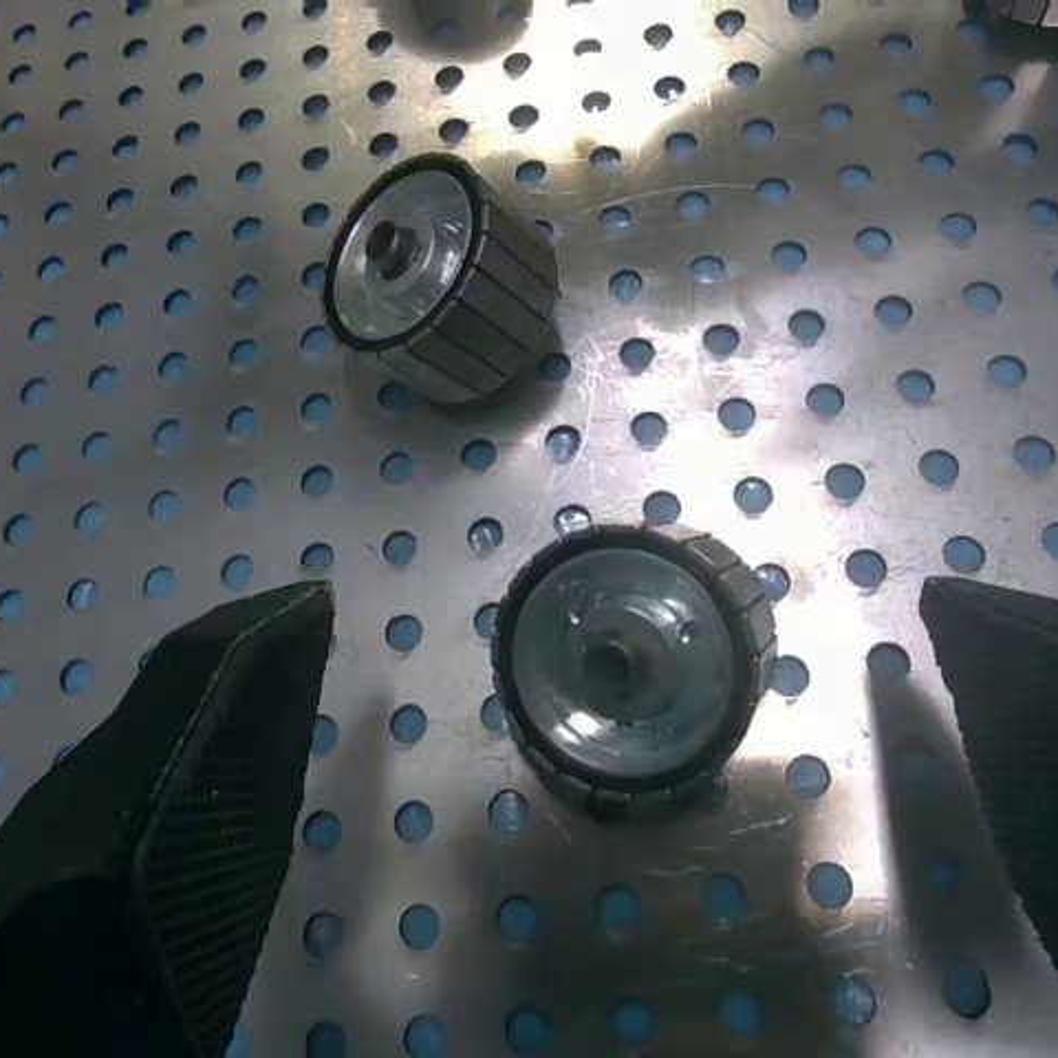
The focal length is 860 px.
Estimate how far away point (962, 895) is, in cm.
11.5
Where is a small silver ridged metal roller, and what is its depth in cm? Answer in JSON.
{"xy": [439, 281], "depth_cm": 13.1}
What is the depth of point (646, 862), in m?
0.123
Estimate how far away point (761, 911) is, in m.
0.119
